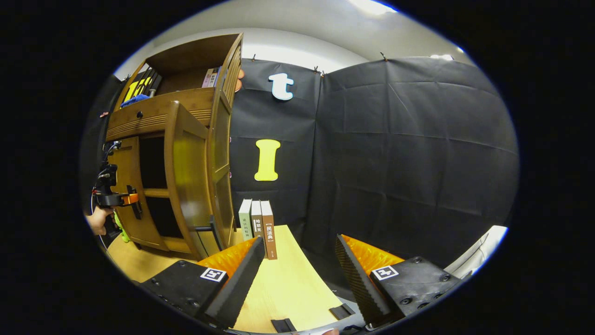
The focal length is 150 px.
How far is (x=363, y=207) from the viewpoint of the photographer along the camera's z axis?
0.83 m

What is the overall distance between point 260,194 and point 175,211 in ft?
3.11

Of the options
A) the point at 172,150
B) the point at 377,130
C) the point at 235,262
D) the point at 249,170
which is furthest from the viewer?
the point at 249,170

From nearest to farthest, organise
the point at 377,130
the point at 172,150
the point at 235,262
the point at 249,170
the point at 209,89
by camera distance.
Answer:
the point at 235,262 → the point at 172,150 → the point at 209,89 → the point at 377,130 → the point at 249,170

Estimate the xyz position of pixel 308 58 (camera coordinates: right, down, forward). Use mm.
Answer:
(102, -1272, 1079)

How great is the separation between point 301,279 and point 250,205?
1.362ft

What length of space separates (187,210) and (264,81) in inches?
45.33

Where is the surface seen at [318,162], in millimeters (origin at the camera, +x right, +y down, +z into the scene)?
(154, -80, 1165)

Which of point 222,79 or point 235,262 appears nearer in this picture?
point 235,262

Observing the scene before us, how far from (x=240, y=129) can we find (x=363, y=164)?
0.84 m

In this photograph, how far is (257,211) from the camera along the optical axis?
564mm

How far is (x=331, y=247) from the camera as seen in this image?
103.0 centimetres

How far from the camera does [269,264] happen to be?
508 mm

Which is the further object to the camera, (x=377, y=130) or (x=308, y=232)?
(x=308, y=232)

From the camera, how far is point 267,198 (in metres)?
1.09

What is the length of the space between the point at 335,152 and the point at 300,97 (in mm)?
586

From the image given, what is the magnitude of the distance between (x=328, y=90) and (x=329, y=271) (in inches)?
70.18

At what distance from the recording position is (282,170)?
1111mm

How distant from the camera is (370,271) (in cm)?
7.0

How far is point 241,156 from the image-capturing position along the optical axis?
3.157 ft

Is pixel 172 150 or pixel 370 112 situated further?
pixel 370 112

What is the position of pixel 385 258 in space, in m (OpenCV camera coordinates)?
(0.066, 0.075, 0.080)

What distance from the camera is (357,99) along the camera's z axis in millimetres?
856
